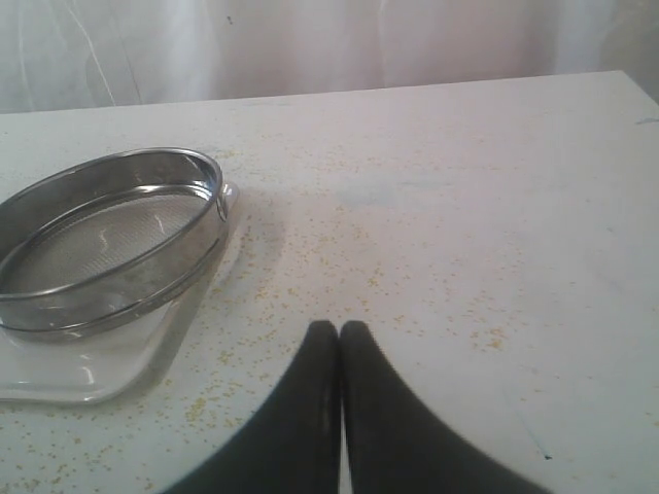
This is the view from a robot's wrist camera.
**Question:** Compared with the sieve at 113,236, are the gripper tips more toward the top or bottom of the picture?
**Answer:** Bottom.

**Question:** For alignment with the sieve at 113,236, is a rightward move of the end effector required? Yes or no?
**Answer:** No.

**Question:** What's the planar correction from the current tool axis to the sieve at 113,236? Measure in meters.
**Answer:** Left 0.194 m and down 0.098 m.

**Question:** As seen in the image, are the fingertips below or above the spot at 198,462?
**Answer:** Above.

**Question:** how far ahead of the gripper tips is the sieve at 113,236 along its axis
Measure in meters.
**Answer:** 0.337 m.

